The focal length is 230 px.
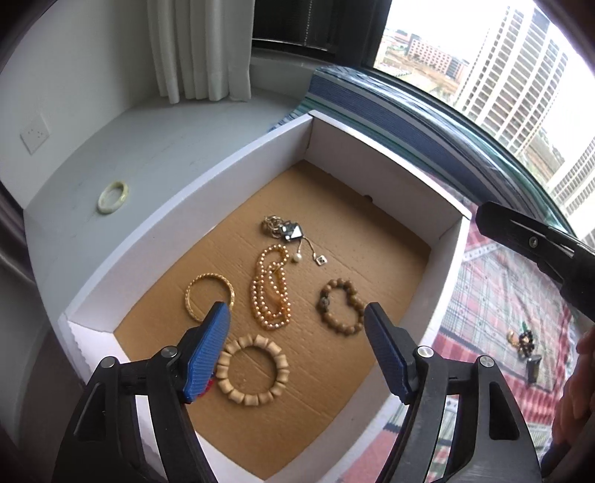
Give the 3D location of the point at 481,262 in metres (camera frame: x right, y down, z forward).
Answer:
(0.373, 0.032, 0.350)

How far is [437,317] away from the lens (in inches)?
7.60

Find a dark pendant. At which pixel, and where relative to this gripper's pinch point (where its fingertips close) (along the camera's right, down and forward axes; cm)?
(286,230), offset (-1.2, -5.6, 19.1)

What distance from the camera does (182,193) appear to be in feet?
0.759

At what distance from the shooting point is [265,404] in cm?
22.0

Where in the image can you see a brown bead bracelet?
(340, 307)

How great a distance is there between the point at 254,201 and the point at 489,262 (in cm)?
48.0

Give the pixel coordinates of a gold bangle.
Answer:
[208,297]

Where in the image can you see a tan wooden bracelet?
(253, 370)

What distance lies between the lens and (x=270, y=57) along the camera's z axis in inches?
18.89

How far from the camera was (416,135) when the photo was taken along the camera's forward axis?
41.9 centimetres

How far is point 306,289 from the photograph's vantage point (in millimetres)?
292

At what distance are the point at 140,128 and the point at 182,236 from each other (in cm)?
44.9

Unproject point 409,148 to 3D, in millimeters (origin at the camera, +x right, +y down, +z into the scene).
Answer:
(266, -227, 454)

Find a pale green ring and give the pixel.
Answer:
(112, 192)

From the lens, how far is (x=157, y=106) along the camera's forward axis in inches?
20.10

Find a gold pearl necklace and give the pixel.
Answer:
(270,288)

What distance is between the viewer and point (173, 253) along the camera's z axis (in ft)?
0.888

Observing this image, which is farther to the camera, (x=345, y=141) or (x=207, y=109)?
(x=207, y=109)

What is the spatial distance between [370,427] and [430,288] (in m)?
0.185

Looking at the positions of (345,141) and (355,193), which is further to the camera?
(355,193)

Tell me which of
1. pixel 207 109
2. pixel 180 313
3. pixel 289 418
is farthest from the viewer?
pixel 207 109

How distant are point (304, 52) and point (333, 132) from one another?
16.72 inches
